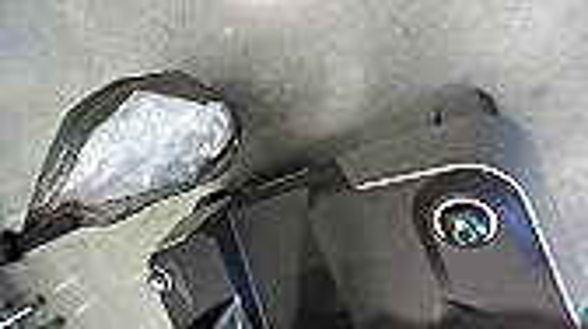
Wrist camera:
[request] What is the longest measurement of the bulging dark plastic trash bag? Tell me briefly.
[reply] Roughly 0.289 m.
[request] I need the width of the bulging dark plastic trash bag. Answer in a sentence.
[reply] I'd estimate 0.179 m.
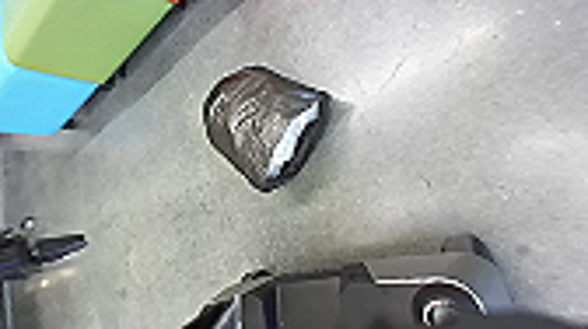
[request] I need the width of the black trash bag. Answer in a sentence.
[reply] I'd estimate 0.300 m.
